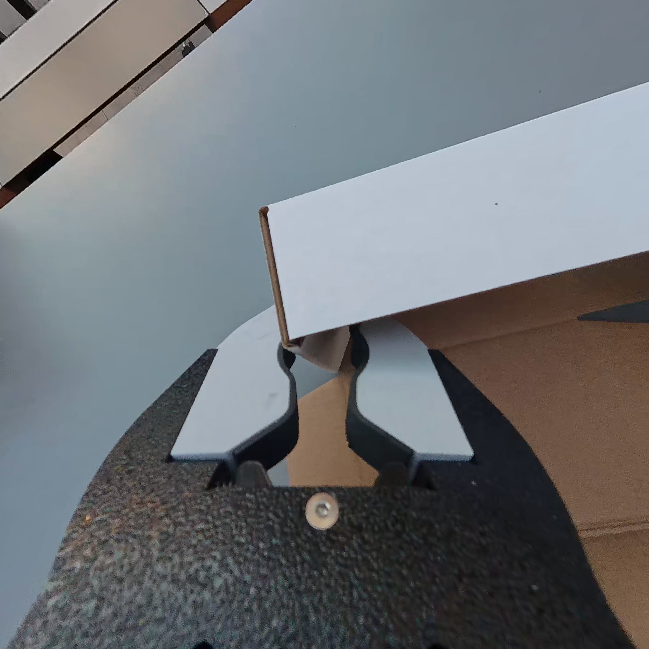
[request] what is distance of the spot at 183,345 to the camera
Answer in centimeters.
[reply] roughly 20.8 cm
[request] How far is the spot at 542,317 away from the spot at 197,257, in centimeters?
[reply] roughly 24.6 cm
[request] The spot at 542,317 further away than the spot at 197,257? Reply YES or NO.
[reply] NO
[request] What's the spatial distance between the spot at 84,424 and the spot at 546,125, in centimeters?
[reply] roughly 31.9 cm
